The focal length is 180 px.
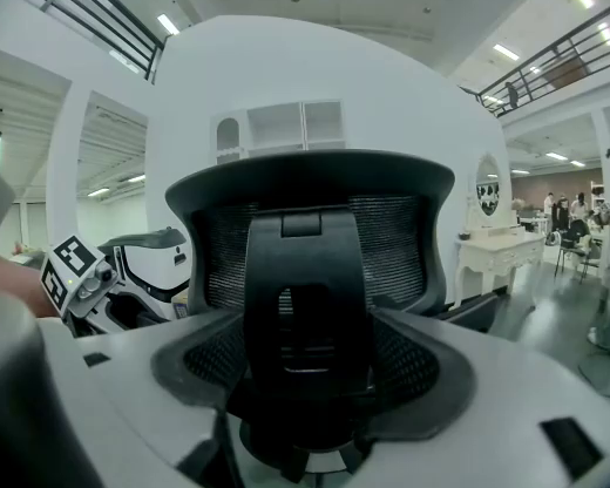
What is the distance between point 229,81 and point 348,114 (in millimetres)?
1121

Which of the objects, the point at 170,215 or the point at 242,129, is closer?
the point at 242,129

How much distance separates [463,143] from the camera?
1166 mm

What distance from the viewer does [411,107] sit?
3.594 ft

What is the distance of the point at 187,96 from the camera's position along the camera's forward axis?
1.20 meters

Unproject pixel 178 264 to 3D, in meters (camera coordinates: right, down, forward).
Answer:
(-0.964, 0.176, 1.206)

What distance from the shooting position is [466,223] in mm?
1354

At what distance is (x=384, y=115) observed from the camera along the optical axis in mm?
1115

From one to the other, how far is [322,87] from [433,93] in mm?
1087

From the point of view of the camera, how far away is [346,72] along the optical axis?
104.5 cm

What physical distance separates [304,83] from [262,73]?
403 millimetres

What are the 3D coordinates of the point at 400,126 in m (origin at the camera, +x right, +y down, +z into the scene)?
(0.774, -0.937, 1.129)

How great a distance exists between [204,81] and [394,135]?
72.10 inches

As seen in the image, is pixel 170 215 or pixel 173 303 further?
pixel 170 215

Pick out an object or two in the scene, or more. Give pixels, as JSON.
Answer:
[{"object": "chair", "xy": [310, 245]}]

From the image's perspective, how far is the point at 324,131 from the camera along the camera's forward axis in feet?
3.87

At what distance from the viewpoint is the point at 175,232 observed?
1235mm

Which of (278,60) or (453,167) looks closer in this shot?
(278,60)
